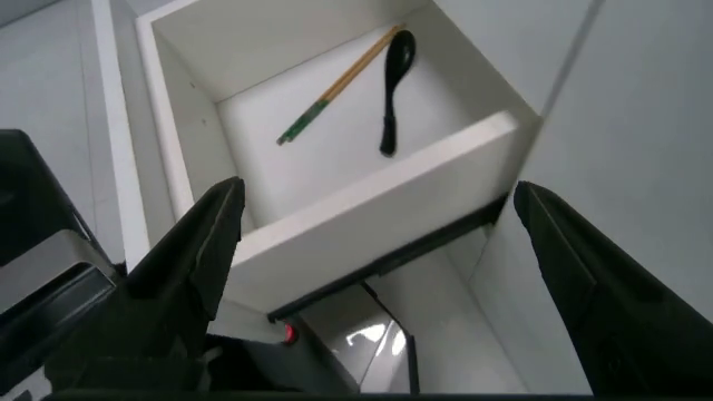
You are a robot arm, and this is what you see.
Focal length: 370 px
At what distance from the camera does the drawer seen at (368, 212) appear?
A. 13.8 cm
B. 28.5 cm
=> B. 28.5 cm
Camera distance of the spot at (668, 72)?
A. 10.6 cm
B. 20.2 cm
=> A. 10.6 cm
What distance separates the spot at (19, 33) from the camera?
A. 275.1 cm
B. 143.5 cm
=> B. 143.5 cm
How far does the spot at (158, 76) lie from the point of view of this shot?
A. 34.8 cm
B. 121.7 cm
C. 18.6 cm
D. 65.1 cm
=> A. 34.8 cm
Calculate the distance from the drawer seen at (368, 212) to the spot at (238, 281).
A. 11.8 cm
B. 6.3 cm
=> A. 11.8 cm
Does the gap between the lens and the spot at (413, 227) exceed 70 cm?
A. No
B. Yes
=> A. No
